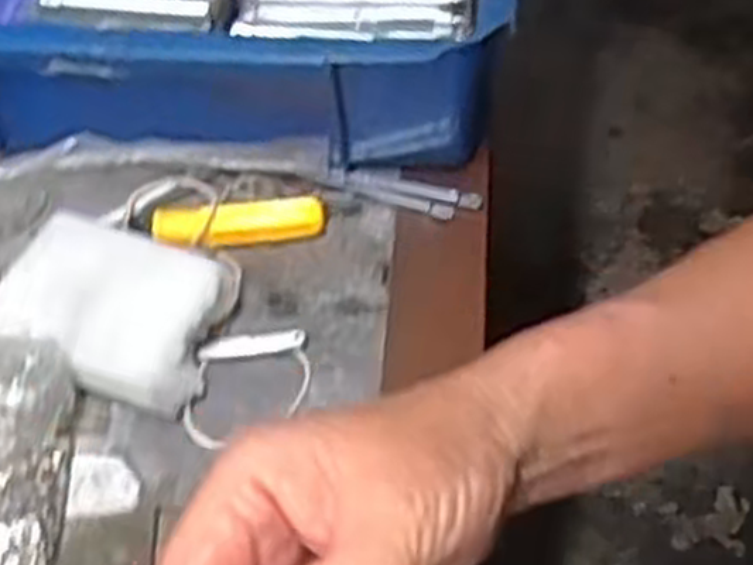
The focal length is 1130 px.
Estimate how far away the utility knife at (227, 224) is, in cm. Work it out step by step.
Edges: (150, 231), (326, 216)
Actual size across the view ~ 7.4 cm
Size in the image = sqrt((326 - 150)**2 + (231 - 216)**2) = 177 px
Depth = focal length * actual size / size in the image = 1130 * 7.4 / 177 = 47.2 cm
